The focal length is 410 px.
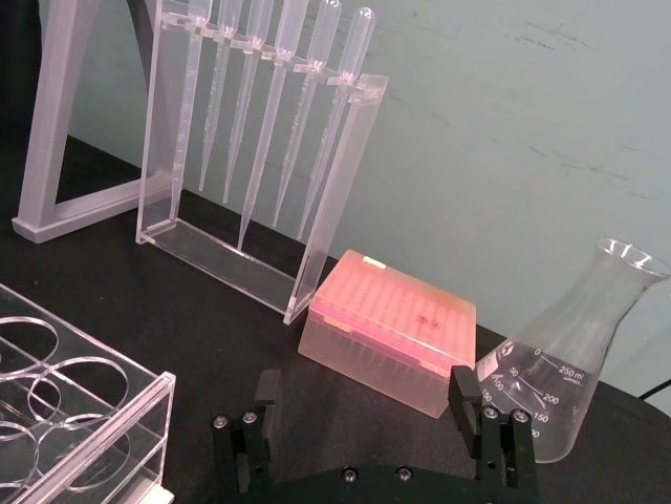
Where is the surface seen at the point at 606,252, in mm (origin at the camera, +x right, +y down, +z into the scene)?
(159, 0, 239)

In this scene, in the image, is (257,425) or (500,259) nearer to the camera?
(257,425)

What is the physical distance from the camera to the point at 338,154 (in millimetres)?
267

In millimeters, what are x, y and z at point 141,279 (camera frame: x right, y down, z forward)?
(-152, 21, 323)

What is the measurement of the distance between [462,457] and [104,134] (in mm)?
877

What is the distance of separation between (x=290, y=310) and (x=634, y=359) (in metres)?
0.645

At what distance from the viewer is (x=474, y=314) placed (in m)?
0.318

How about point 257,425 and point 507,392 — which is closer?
point 257,425

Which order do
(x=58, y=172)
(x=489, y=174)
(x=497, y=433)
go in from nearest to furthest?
1. (x=497, y=433)
2. (x=58, y=172)
3. (x=489, y=174)

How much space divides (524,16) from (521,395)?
49.9cm

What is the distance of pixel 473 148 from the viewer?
24.43 inches

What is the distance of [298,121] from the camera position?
0.939ft

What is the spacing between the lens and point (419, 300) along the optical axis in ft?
1.021

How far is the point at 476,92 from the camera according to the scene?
58.9cm

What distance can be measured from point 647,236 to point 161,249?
0.649 m

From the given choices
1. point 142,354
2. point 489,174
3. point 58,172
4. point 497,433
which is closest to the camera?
point 497,433

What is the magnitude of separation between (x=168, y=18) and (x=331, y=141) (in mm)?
134

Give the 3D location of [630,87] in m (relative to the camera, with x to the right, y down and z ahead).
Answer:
(0.382, -0.213, 0.528)

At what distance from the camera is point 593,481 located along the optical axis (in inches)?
11.36

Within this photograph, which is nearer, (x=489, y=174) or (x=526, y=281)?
(x=489, y=174)

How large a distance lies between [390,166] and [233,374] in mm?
486

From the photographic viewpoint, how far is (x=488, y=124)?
23.65 inches

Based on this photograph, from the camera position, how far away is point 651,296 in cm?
62.3
